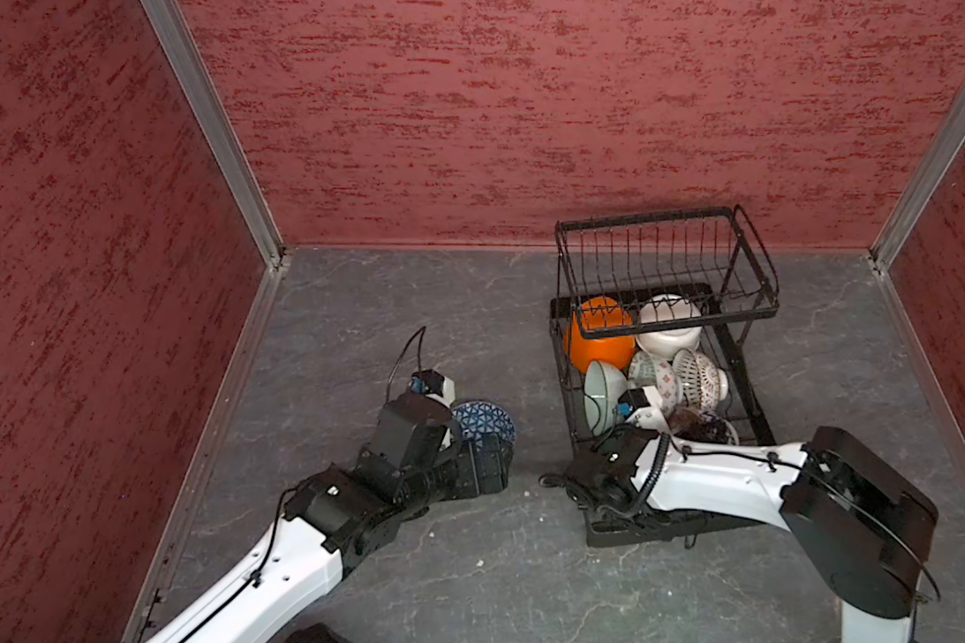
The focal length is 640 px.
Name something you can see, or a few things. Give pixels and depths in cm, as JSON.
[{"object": "orange square bowl", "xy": [620, 353], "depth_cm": 101.2}, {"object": "white lattice patterned bowl", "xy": [700, 385], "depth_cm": 92.2}, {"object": "black wire dish rack", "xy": [620, 279], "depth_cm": 92.7}]
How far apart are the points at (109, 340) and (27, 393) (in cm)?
13.4
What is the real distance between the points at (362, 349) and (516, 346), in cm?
26.2
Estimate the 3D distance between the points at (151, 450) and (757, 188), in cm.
105.8
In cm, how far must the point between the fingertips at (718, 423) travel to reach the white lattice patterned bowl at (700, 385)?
8.1
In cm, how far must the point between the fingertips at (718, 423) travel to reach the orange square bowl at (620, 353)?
21.2
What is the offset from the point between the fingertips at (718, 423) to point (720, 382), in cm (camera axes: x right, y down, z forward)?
2.9, -4.3, 9.7
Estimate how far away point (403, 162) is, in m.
1.116
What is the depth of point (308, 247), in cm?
124.5
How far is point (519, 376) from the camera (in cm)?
105.7
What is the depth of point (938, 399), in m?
1.094
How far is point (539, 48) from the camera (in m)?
0.947
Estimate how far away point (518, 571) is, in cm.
85.5
